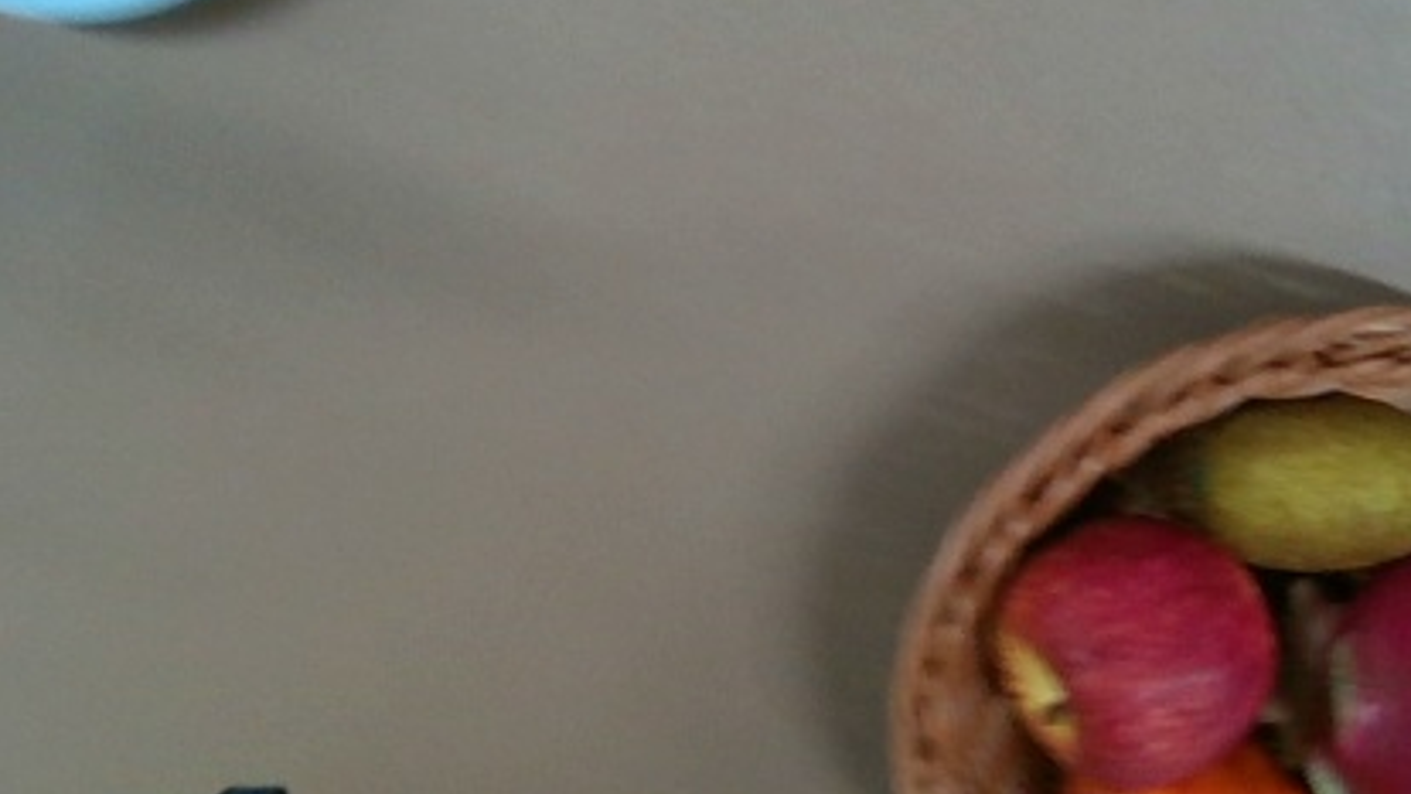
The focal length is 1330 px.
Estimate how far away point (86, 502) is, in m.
0.45
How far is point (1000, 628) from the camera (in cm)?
37.3
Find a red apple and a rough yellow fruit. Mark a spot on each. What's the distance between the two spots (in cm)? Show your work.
Red apple: pixel (1133, 642), depth ≈ 33.6 cm
Rough yellow fruit: pixel (1327, 482), depth ≈ 34.1 cm
Offset in the image plane ≈ 6.6 cm
Depth offset = 34.1 - 33.6 = 0.5 cm
Distance = sqrt(offset in the image plane^2 + depth offset^2) = sqrt(6.6^2 + 0.5^2) = 6.6 cm
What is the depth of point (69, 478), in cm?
45.1
